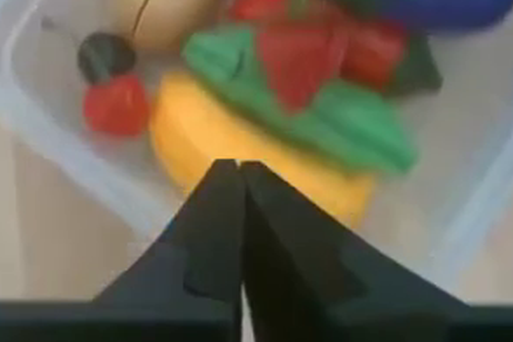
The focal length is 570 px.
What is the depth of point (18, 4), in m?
0.264
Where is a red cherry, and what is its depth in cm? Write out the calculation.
Position in the image: (116, 100)
Edge pixels: (83, 116), (148, 100)
Apparent span = √((148 − 83)² + (116 − 100)²) = 67 px
True span ≈ 2.7 cm
Depth = focal length × true span / apparent span = 570 × 2.7 / 67 = 23.0 cm
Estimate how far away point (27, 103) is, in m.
0.256
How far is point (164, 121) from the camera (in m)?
0.218
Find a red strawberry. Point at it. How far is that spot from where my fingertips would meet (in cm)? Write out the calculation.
Where the fingertips would meet: at (235, 202), depth ≈ 10.9 cm
Red strawberry: at (300, 46), depth ≈ 20.0 cm
Forward = object depth − fingertip depth = 20.0 − 10.9 = 9.1 cm
Right of the fingertips ≈ 3.2 cm
Down from the fingertips ≈ -4.0 cm
Straight-line distance = √(forward² + right² + down²) = √(9.1² + 3.2² + (-4.0)²) = 10.4 cm
